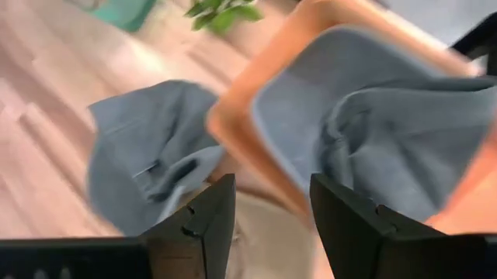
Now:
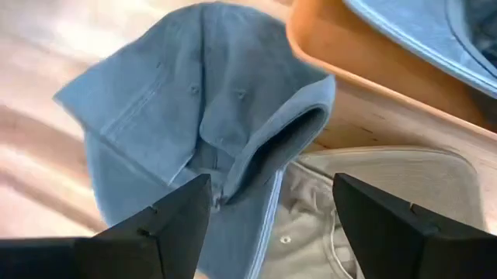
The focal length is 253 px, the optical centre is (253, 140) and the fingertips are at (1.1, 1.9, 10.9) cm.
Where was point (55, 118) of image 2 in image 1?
[85, 116]
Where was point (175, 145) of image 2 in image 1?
[144, 155]
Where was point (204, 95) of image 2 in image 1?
[172, 133]
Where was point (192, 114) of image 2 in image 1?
[161, 141]
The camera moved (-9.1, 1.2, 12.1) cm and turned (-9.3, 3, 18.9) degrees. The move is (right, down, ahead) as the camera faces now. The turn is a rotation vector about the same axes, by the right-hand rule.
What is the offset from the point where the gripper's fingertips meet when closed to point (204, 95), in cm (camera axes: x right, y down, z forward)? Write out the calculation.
Same point in image 1: (172, 133)
Lens distortion: small
Corrected for the turn = (172, 133) rotated by (9.3, -3, -18.9) degrees = (152, 121)
Shift in x = 152 - 204 = -52 px
Pixels from centre = 152 - 253 = -101 px
Depth = (focal length × move right - pixels from centre × move ahead) / shift = (253 × (-9.1) - (-101) × 12.1) / (-52) = (-2302.3 - (-1222.1)) / (-52) = -1080.2 / (-52) = 20.8 cm
Right of the camera = (x - centre x) × depth / focal length = (204 - 253) × 20.8 / 253 = -4.0 cm
Down from the camera = (y - centre y) × depth / focal length = (95 - 140) × 20.8 / 253 = -3.7 cm
Offset = (right, down, depth) - fingertips = (-4.0, -3.7, 20.8) - (1.1, 1.9, 10.9) = (-5.1, -5.6, 9.9) cm
Between the fingers? no
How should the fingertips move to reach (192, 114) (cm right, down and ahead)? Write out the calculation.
Same point in image 1: (161, 141)
Lens distortion: small
Corrected for the turn = (161, 141) rotated by (9.3, -3, -18.9) degrees = (144, 133)
Shift in x = 144 - 192 = -48 px
Pixels from centre = 144 - 253 = -109 px
Depth = (focal length × move right - pixels from centre × move ahead) / shift = (253 × (-9.1) - (-109) × 12.1) / (-48) = (-2302.3 - (-1318.9)) / (-48) = -983.4 / (-48) = 20.5 cm
Right of the camera = (x - centre x) × depth / focal length = (192 - 253) × 20.5 / 253 = -4.9 cm
Down from the camera = (y - centre y) × depth / focal length = (114 - 140) × 20.5 / 253 = -2.1 cm
Offset = (right, down, depth) - fingertips = (-4.9, -2.1, 20.5) - (1.1, 1.9, 10.9) = (-6.0, -4.0, 9.6) cm
Between the fingers? no
